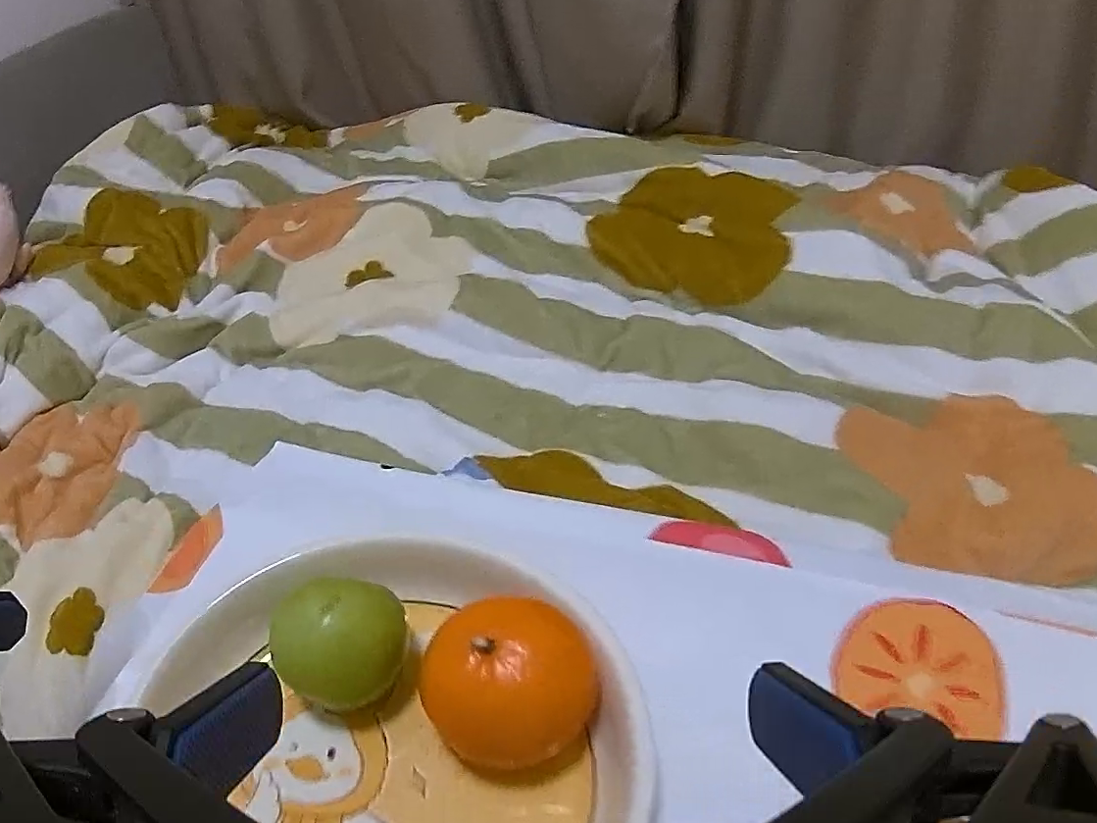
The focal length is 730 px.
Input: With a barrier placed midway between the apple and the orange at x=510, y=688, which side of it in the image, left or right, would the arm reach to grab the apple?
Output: left
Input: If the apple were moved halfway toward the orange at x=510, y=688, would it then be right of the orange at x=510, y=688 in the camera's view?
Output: no
